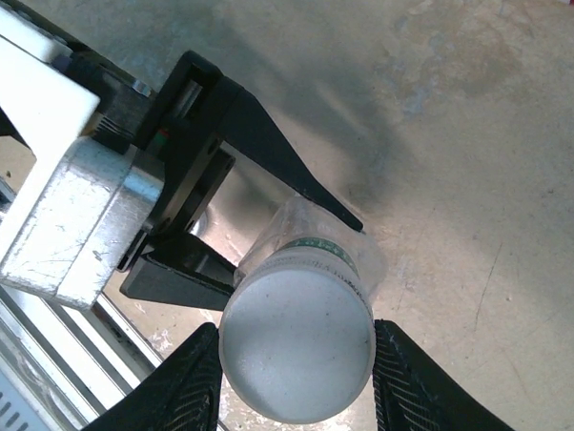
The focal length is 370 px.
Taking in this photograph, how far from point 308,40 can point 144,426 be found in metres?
0.251

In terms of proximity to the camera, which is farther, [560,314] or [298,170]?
[560,314]

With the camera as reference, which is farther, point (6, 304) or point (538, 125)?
point (6, 304)

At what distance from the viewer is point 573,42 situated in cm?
22.2

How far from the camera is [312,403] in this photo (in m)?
0.088

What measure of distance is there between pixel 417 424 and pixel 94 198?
0.083 metres

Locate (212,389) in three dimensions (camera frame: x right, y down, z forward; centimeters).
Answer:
(-1.7, 4.0, 8.5)

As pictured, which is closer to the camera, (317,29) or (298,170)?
(298,170)

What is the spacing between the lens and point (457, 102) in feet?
0.775

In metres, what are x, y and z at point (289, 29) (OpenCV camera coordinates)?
(0.002, -0.128, 0.254)

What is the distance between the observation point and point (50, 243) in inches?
3.54

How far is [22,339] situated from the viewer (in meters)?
0.306

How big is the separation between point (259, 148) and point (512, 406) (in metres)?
0.234

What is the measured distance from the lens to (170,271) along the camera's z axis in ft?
0.512

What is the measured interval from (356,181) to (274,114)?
7.3 centimetres

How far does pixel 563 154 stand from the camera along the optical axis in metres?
0.226

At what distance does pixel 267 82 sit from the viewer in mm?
258

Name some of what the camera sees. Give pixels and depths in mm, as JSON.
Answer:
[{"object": "white cap", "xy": [297, 344], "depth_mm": 88}]
